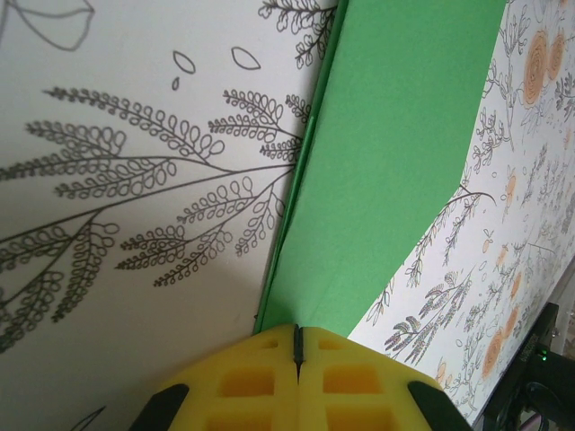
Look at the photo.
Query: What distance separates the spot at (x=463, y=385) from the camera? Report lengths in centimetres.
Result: 22.9 cm.
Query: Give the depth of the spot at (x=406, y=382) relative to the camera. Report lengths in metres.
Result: 0.064 m.
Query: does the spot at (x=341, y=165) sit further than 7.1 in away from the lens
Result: No.
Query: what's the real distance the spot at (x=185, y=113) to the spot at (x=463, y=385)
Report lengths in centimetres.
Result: 24.9 cm.
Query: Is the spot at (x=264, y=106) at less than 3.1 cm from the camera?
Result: No.
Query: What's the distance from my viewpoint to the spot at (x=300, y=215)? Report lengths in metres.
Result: 0.086 m.
